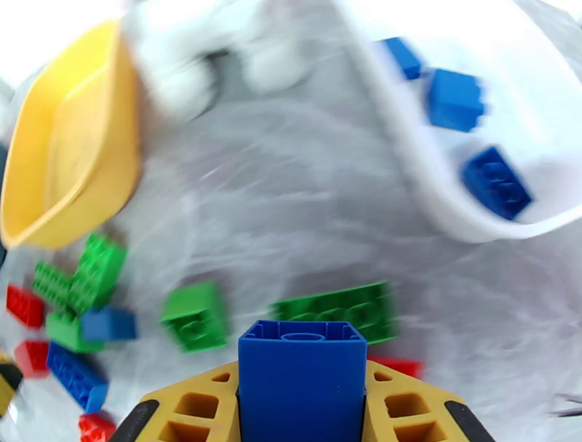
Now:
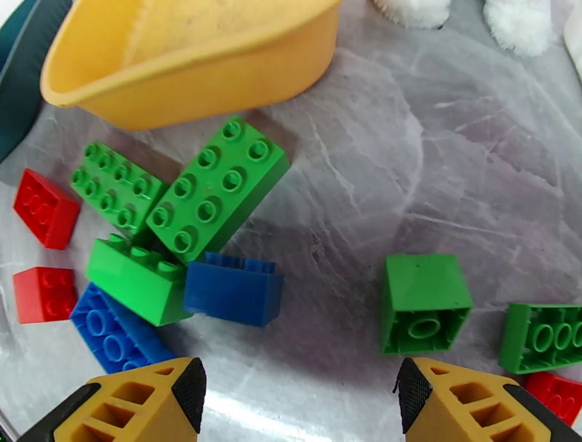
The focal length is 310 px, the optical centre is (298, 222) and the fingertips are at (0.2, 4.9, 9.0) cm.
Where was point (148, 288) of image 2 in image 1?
[69, 334]
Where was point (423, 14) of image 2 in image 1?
[189, 107]
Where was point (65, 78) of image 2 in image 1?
[16, 224]
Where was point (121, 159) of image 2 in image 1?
[52, 268]
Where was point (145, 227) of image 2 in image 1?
[66, 304]
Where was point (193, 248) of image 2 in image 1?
[85, 309]
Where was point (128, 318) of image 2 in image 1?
[72, 357]
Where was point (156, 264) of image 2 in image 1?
[71, 321]
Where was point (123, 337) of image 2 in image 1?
[71, 369]
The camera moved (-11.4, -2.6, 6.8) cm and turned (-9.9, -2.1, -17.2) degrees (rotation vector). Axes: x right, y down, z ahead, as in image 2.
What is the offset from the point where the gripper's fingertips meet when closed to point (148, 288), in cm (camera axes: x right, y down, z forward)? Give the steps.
Match in image 1: (69, 334)
Lens distortion: too large to triangulate
Estimated depth ≈ 10.9 cm
Right of the camera ≈ -5.9 cm
Down from the camera ≈ 2.6 cm
From the fingertips = (right, down, depth) − fingertips = (-5.9, 2.6, 10.9) − (0.2, 4.9, 9.0) = (-6.1, -2.3, 1.9) cm
Between the fingers? no
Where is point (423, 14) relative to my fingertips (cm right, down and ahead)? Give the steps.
Match in image 1: (189, 107)
Lens distortion: too large to triangulate
Estimated depth ≈ 13.1 cm
Right of the camera ≈ 7.1 cm
Down from the camera ≈ -11.8 cm
From the fingertips = (right, down, depth) − fingertips = (7.1, -11.8, 13.1) − (0.2, 4.9, 9.0) = (6.9, -16.7, 4.1) cm
Between the fingers? no
